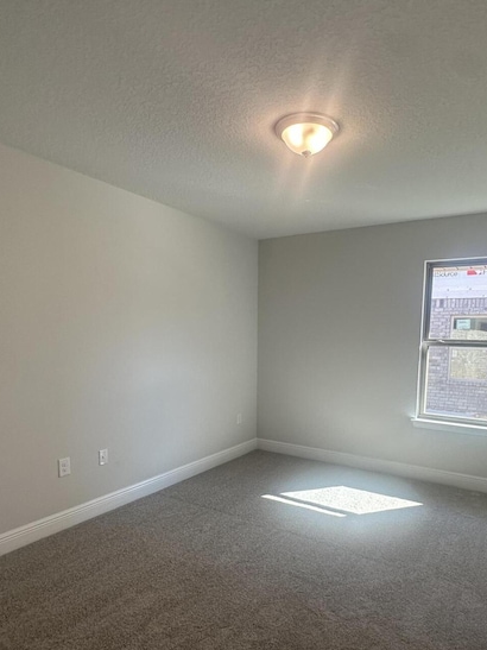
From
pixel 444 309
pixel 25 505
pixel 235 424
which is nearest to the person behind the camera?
pixel 25 505

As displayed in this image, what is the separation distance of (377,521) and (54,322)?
106 inches

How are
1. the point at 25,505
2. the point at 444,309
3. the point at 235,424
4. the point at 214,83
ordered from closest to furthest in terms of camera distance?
the point at 214,83
the point at 25,505
the point at 444,309
the point at 235,424

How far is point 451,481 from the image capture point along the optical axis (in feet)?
11.4

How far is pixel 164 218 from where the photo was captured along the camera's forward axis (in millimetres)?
3726

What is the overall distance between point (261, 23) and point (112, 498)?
3071mm

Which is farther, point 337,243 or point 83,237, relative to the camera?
point 337,243

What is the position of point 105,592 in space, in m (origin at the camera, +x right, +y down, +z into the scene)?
(-0.75, 1.46, 2.10)

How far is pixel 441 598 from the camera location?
194 cm

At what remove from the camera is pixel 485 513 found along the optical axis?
290cm

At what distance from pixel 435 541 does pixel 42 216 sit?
11.0 feet

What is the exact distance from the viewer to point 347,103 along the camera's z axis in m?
2.00

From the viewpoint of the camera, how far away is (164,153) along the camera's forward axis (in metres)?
2.70

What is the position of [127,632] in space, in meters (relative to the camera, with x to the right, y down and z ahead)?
(-0.54, 1.45, 1.78)

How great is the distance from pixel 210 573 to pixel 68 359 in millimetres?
1725

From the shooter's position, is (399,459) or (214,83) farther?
(399,459)

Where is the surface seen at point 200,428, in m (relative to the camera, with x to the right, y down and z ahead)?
(-0.42, 1.06, 4.04)

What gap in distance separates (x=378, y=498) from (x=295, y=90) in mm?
2963

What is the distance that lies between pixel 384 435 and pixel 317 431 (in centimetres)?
74

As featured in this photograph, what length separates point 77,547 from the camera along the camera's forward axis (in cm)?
258

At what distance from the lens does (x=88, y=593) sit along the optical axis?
2.09 meters

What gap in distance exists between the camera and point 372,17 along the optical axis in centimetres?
149

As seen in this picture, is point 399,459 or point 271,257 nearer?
point 399,459
